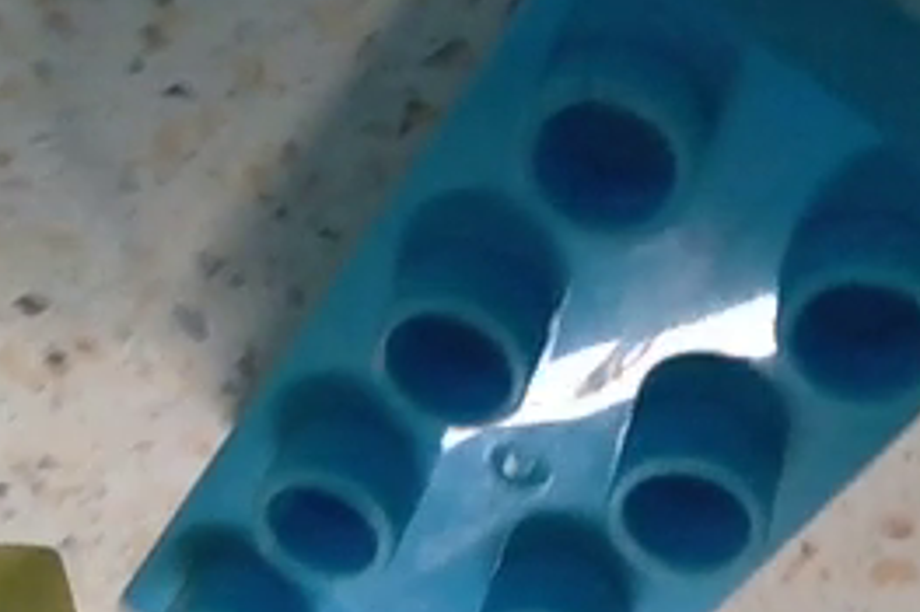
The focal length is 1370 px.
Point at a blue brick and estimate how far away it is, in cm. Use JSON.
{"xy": [722, 215], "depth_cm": 7.3}
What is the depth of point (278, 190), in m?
0.102
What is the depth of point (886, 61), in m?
0.078
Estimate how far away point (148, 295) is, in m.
0.109
